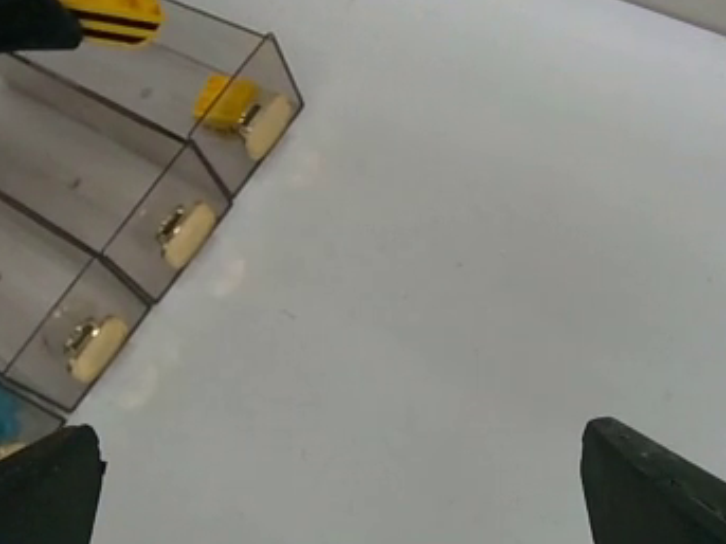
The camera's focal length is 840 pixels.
distance from pixel (454, 233) to pixel (572, 11) (cm): 16.6
pixel (589, 185) z distance from camera (cm): 46.5
range pixel (276, 227) to pixel (589, 62) (cm): 20.9
